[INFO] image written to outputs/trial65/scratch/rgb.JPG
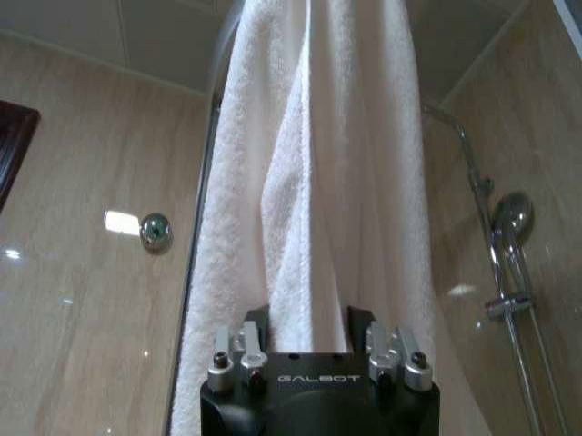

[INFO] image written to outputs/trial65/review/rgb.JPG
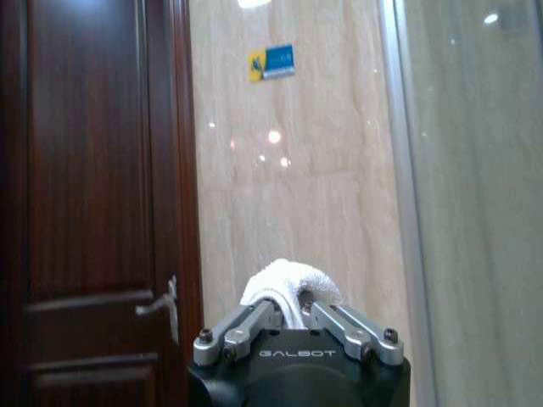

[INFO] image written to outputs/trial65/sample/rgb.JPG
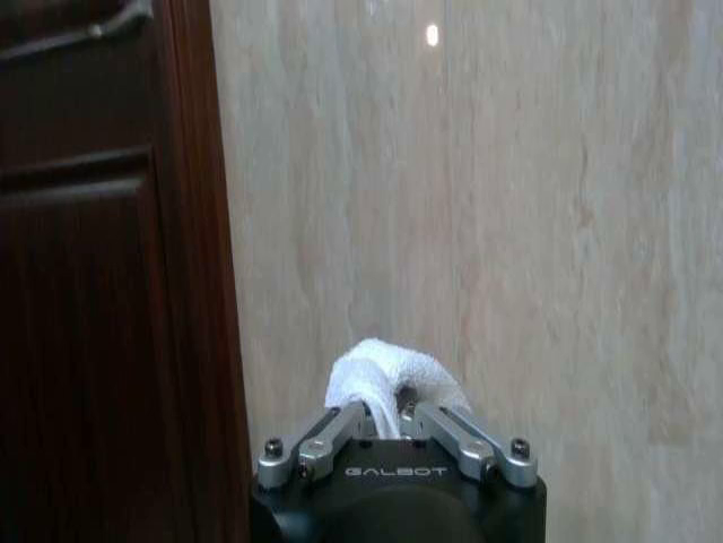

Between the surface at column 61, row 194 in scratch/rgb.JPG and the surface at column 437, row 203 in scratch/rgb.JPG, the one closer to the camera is the surface at column 61, row 194 in scratch/rgb.JPG.
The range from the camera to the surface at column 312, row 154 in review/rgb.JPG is 70 cm.
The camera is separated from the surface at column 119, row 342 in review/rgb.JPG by 83 cm.
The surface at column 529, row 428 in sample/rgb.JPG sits 35 cm from the camera.
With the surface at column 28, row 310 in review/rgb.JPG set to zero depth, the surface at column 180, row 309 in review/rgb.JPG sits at -16 cm.
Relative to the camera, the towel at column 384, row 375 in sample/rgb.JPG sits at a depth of 19 cm.
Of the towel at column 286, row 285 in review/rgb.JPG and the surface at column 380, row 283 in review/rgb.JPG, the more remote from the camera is the surface at column 380, row 283 in review/rgb.JPG.
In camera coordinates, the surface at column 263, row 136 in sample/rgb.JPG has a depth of 39 cm.
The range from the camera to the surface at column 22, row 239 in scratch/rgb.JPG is 83 cm.
